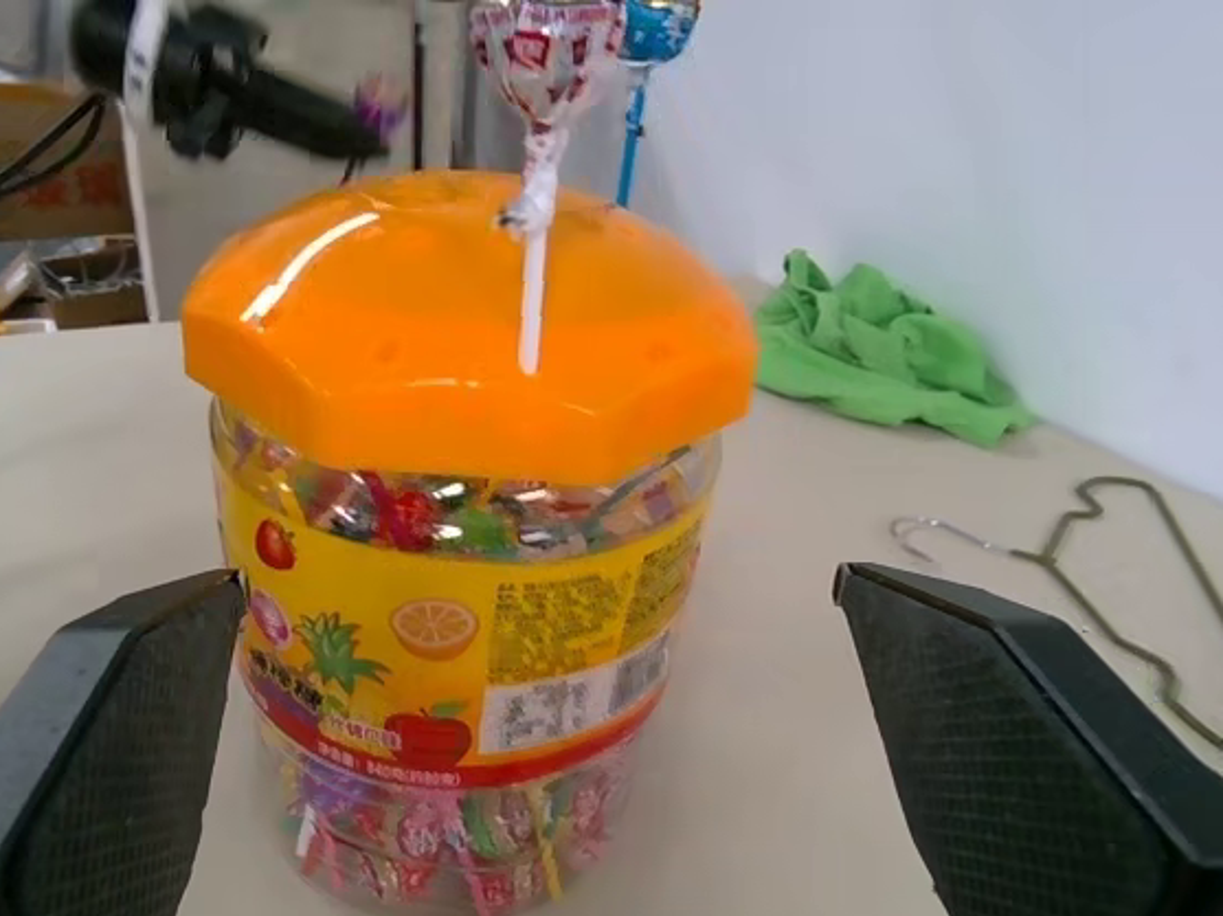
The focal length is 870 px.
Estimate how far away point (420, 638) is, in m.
0.20
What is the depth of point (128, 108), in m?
0.35
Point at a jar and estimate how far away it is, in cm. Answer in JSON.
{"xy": [464, 537], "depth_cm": 19.1}
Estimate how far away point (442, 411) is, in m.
0.17
